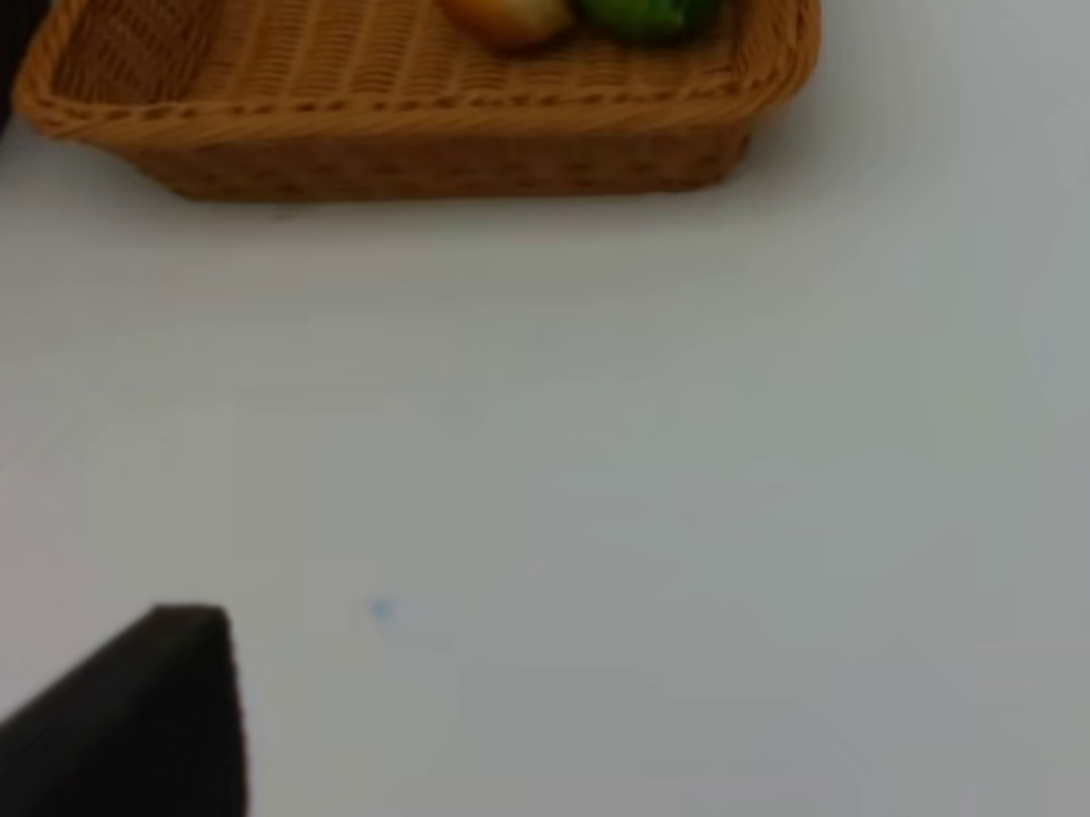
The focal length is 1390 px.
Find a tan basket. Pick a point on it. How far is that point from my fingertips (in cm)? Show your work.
Where the fingertips would meet: at (728, 664), depth: about 12.0 cm
Tan basket: at (172, 68), depth: about 55.6 cm
Ahead = object depth - fingertip depth = 55.6 - 12.0 = 43.6 cm
Right of the fingertips: about -20.3 cm
Down from the fingertips: about -12.5 cm
Straight-line distance = sqrt(ahead^2 + right^2 + down^2) = sqrt(43.6^2 + (-20.3)^2 + (-12.5)^2) = 49.7 cm
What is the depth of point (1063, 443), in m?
0.422
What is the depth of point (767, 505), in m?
0.415
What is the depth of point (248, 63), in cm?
57.3
